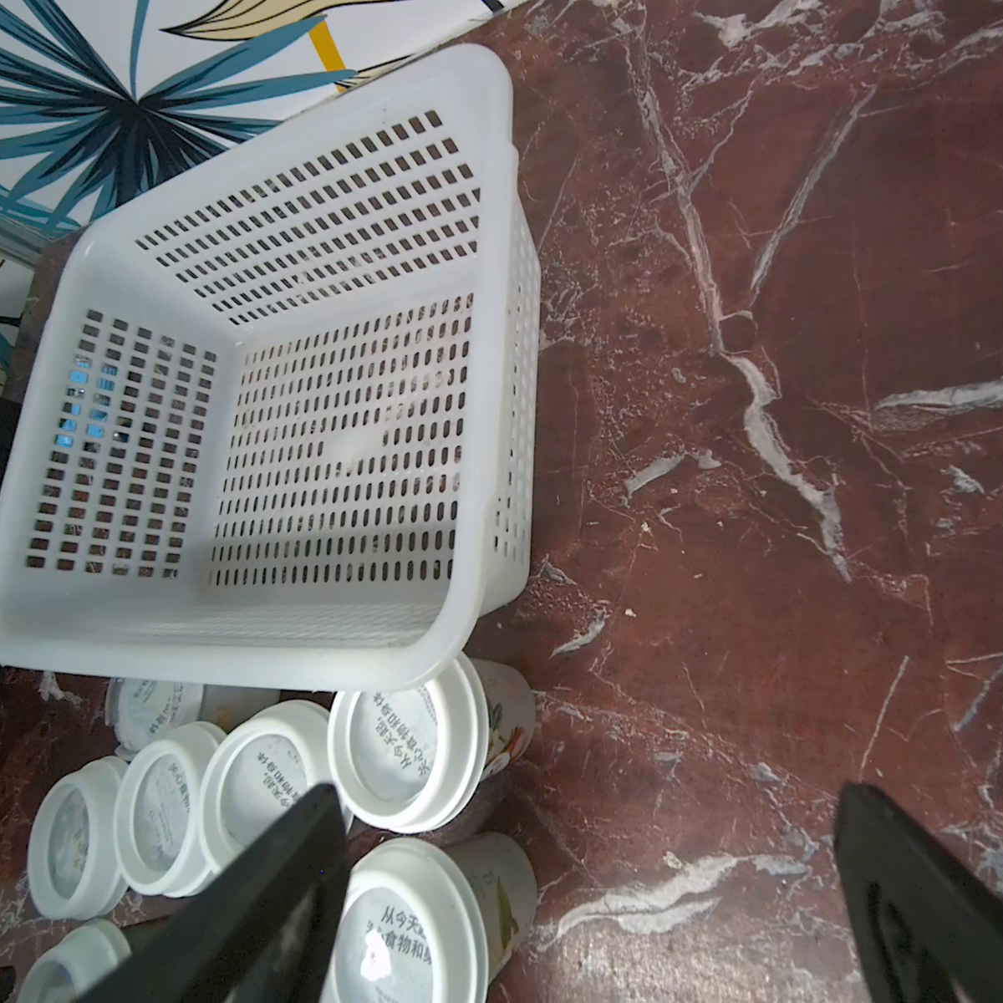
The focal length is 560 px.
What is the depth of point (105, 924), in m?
0.288
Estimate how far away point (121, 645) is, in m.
0.266
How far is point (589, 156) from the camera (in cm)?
35.1
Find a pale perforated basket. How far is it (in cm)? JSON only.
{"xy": [215, 646], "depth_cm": 24.3}
